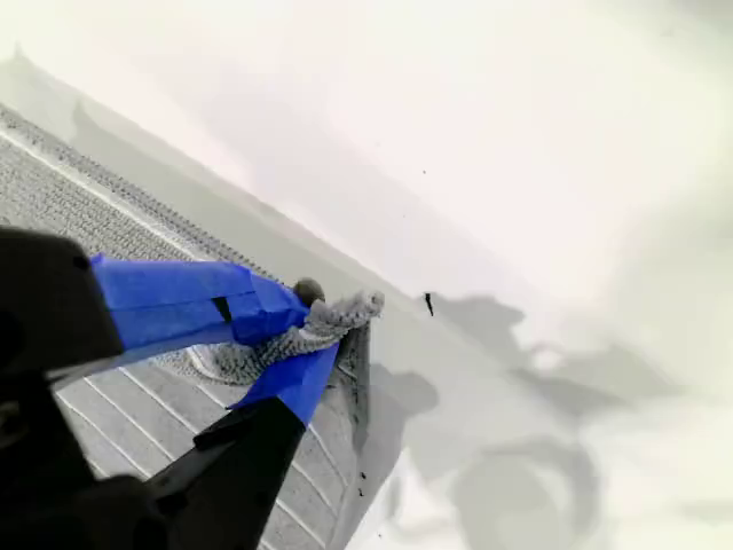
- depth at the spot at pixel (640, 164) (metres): 0.15
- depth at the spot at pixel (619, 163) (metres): 0.15
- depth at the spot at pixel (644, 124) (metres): 0.14
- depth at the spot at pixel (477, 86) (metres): 0.16
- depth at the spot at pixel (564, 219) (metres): 0.16
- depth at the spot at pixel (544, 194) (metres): 0.16
